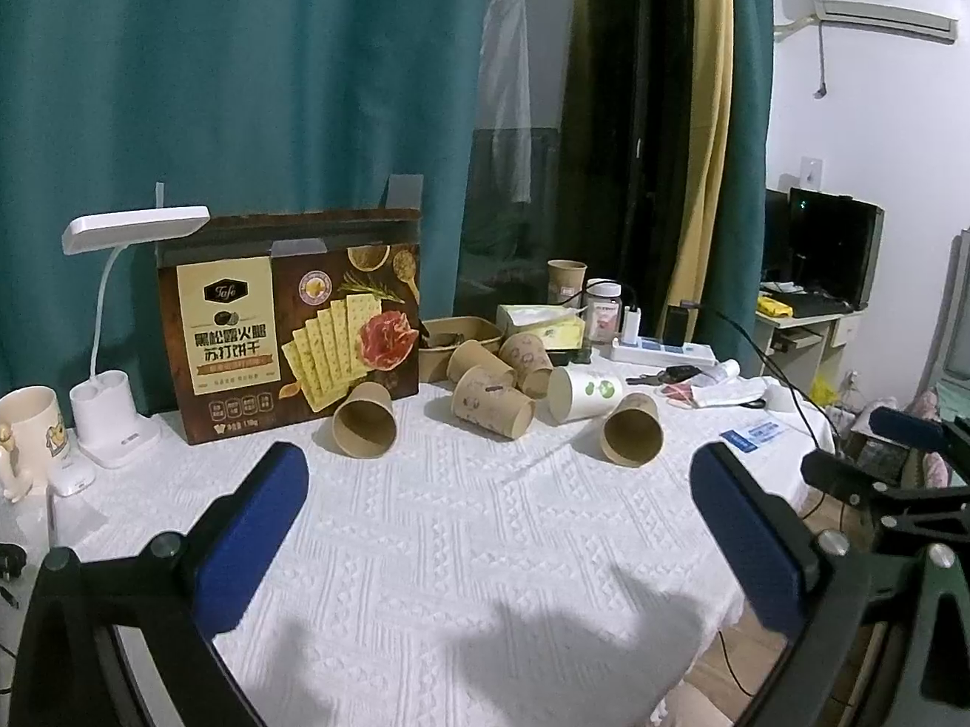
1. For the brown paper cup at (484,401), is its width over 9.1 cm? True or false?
false
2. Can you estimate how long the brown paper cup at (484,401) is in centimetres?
9.8
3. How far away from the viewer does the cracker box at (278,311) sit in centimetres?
47.6
